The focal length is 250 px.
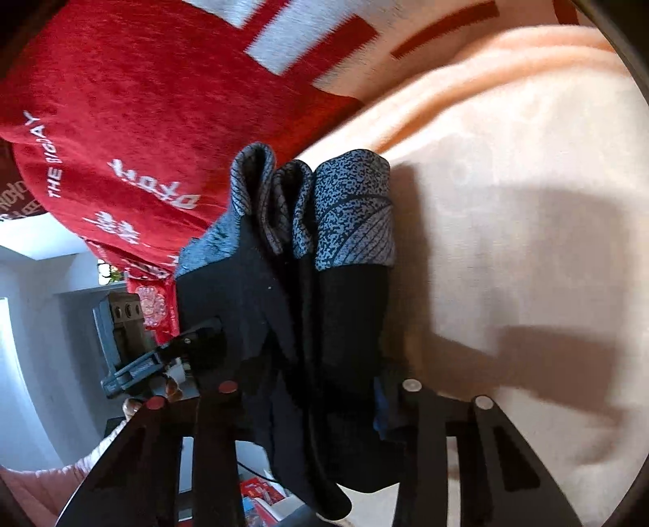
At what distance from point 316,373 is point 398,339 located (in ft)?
0.215

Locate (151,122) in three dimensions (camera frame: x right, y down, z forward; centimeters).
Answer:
(-13.2, -12.0, 13.5)

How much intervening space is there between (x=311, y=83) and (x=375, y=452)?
20.3cm

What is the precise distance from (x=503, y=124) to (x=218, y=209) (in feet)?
1.091

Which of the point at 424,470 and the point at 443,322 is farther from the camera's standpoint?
the point at 443,322

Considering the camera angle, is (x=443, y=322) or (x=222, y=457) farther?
(x=443, y=322)

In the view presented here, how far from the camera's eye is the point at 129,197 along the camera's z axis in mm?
331

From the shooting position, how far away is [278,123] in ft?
0.513

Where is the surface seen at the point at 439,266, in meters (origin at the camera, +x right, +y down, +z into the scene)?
(0.062, -0.004, 0.120)

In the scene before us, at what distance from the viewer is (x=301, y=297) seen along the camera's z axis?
0.104 meters

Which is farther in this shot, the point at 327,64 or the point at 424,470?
the point at 327,64

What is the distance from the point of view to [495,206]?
0.093m

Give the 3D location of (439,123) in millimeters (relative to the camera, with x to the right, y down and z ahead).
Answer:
(67, -85, 109)

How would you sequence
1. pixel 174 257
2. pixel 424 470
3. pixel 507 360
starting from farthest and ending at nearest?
pixel 174 257 > pixel 507 360 > pixel 424 470

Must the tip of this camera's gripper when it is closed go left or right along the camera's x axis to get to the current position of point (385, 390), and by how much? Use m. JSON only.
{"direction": "right", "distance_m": 0.022}

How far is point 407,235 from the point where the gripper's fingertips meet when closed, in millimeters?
77

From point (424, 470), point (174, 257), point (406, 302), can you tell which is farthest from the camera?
point (174, 257)

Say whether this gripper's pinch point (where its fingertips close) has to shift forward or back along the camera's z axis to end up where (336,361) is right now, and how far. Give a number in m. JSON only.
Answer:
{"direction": "back", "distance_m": 0.034}

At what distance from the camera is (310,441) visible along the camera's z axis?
9.7 cm

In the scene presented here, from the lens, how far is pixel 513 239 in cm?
8.7

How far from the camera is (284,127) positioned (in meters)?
0.161

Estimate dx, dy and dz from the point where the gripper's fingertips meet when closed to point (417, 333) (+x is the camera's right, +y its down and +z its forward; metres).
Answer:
(0.054, -0.004, 0.003)

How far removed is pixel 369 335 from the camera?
0.097 meters

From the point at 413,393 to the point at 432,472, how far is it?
3.4cm

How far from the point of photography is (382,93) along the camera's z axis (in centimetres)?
13.0

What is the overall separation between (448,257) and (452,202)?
2.8cm

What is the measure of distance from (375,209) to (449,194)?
47mm
